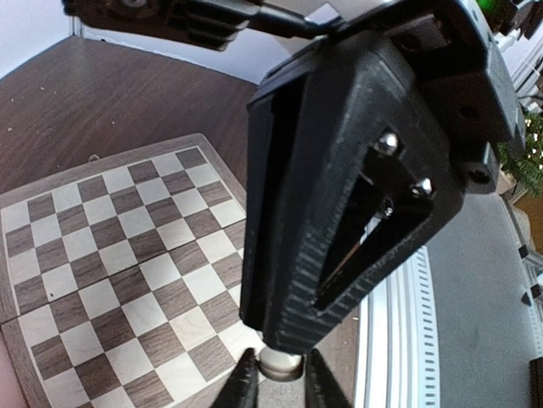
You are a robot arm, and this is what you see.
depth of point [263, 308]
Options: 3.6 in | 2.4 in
3.6 in
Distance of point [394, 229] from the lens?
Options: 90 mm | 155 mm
90 mm
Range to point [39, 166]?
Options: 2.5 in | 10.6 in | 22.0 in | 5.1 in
10.6 in
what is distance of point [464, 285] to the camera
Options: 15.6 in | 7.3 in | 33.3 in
15.6 in
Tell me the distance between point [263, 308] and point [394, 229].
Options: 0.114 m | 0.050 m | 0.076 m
0.050 m
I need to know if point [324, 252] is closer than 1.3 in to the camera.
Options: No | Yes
No
